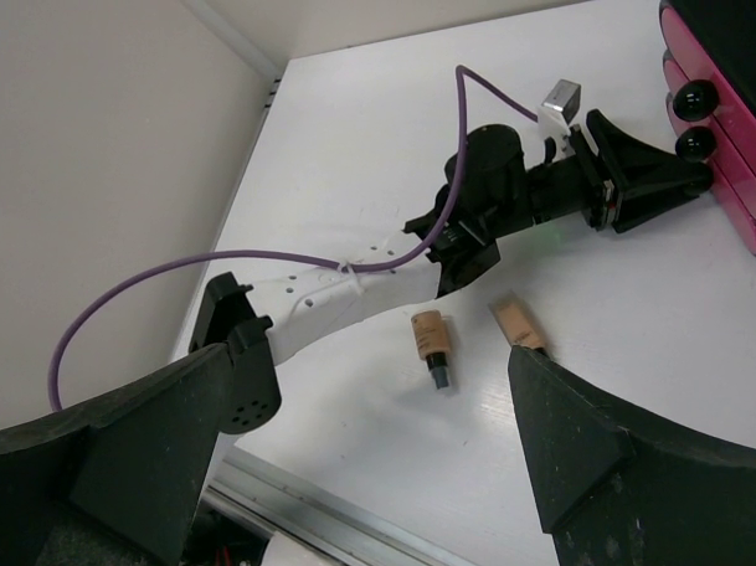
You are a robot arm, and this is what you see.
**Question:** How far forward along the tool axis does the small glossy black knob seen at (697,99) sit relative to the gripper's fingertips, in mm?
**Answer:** About 263mm.

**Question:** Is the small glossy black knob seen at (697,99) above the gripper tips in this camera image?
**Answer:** Yes.

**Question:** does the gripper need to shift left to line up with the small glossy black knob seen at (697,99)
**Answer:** No.

